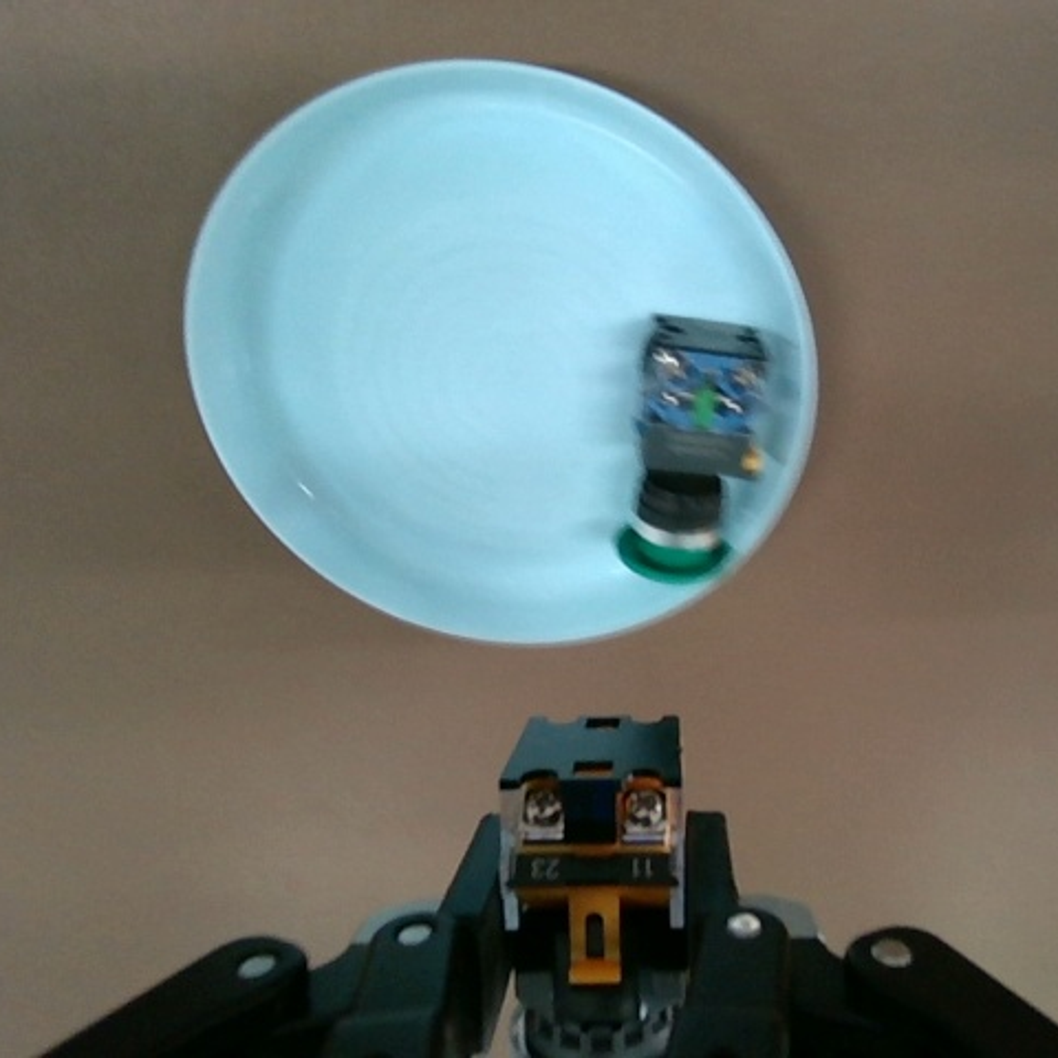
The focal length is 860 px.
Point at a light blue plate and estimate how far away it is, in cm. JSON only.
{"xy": [437, 263], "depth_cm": 25.2}
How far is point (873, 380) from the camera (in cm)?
27.5
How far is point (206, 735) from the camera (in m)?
0.359
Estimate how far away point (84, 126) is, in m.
0.232
